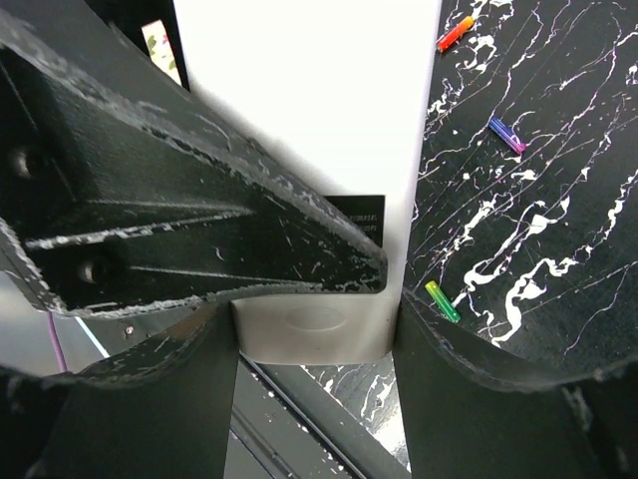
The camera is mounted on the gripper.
1. the camera and the point at (372, 250) more than 2 inches apart? Answer yes or no.
Yes.
2. Quick one: depth of the point at (436, 140) in inches?
15.9 inches.
3. How far does the point at (622, 143) lie from the point of view of this shot in inches?
13.7 inches.
